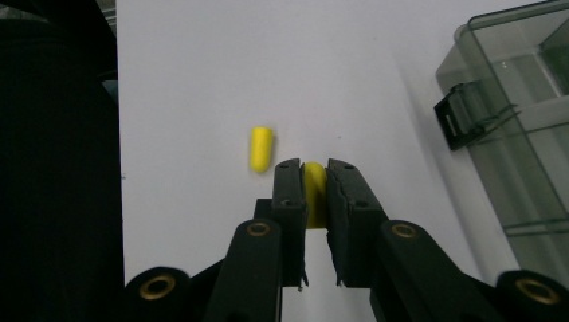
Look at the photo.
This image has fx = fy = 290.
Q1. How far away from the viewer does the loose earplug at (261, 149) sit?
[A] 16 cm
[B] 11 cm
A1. [A] 16 cm

